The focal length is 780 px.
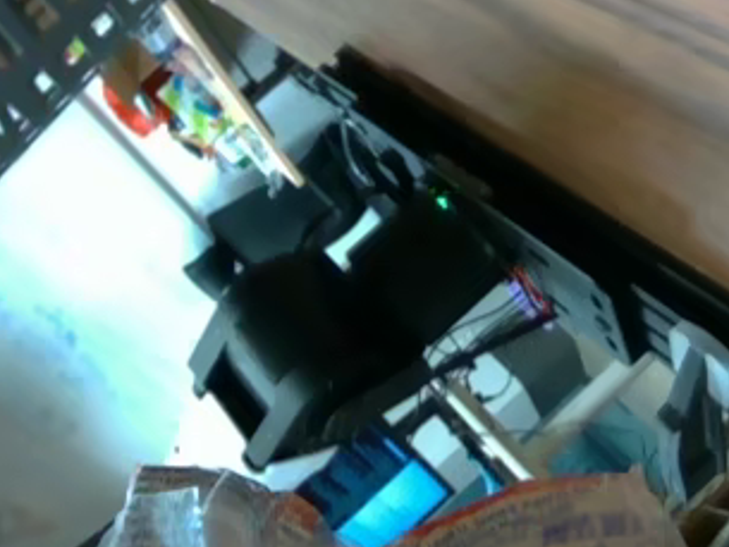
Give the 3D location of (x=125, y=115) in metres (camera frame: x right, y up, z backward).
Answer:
(-0.656, 0.435, -2.145)

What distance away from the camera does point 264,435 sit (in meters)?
0.323

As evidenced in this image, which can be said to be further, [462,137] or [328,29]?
[328,29]

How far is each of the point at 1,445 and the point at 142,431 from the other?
49.3cm

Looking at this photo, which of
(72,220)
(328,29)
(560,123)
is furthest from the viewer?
(72,220)

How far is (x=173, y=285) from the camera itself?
9.273 feet

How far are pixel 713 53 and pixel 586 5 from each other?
0.144ft

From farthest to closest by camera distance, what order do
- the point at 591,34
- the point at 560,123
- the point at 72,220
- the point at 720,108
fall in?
the point at 72,220 > the point at 560,123 > the point at 591,34 > the point at 720,108

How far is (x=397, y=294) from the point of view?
0.343m

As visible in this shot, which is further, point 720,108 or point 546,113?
point 546,113

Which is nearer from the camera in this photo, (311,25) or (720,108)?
(720,108)

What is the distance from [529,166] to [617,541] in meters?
0.282

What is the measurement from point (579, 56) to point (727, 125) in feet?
0.180

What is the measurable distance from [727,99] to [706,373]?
0.126m

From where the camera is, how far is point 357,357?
12.58 inches

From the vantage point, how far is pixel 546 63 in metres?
0.260

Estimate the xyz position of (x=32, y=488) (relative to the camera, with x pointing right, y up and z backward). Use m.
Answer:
(-1.246, -0.808, -2.936)

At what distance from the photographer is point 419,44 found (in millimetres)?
346

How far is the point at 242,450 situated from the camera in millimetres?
337

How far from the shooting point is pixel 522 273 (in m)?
0.353

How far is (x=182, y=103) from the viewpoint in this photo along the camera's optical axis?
212.5 centimetres

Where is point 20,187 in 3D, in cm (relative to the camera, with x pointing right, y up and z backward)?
(-110.6, 27.8, -251.6)

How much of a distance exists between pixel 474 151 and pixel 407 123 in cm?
4.5
